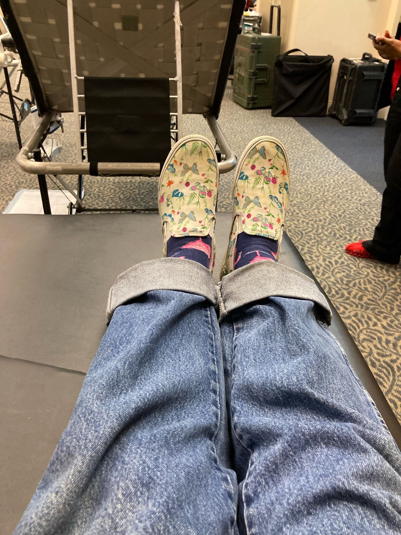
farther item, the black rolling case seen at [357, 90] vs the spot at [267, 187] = black rolling case seen at [357, 90]
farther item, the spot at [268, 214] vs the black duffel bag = black duffel bag
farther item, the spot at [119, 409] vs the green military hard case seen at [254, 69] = green military hard case seen at [254, 69]
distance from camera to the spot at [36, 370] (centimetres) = 152
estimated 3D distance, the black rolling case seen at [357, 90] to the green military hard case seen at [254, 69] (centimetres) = 85
